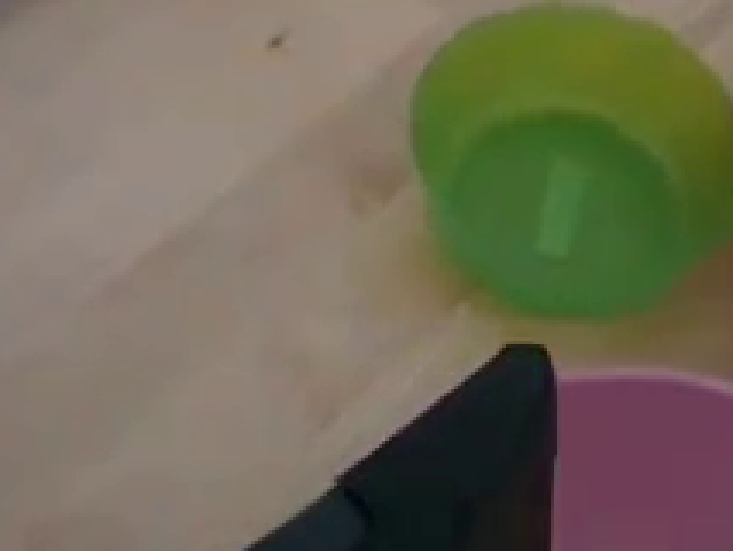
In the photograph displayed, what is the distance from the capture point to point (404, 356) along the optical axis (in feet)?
1.257

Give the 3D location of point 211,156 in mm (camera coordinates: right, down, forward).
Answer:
(-53, -43, 422)

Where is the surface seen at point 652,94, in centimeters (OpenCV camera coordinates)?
(11.0, -7.0, 41.7)

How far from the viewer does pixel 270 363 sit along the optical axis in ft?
1.255

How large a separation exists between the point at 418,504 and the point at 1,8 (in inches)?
16.59

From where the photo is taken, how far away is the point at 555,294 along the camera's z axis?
0.390 metres

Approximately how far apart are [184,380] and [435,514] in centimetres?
31.3

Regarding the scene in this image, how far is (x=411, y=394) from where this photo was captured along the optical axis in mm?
377

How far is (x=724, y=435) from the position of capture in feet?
0.922

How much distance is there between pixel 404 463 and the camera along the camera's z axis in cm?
8.1

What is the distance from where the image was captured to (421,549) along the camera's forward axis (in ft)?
0.221

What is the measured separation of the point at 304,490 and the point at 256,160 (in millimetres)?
126

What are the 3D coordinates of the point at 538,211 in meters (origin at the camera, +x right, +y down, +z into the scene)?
(0.064, -0.024, 0.411)

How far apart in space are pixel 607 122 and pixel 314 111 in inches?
4.44

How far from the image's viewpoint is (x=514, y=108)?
0.428m

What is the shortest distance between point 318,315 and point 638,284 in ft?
0.368

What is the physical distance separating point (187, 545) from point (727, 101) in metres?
0.236

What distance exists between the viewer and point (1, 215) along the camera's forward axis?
1.341ft
